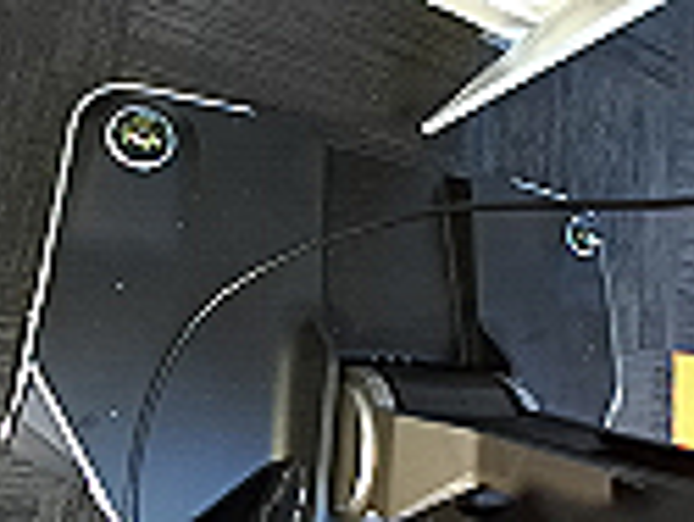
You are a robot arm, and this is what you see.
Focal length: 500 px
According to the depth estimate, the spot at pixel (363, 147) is 33 inches from the camera.
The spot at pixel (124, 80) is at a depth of 27 inches.
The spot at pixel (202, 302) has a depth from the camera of 17 inches.
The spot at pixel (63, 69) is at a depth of 26 inches.
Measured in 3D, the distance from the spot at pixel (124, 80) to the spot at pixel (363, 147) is 15 inches.
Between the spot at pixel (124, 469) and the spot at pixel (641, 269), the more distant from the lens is the spot at pixel (641, 269).
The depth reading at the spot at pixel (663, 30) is 53 inches.
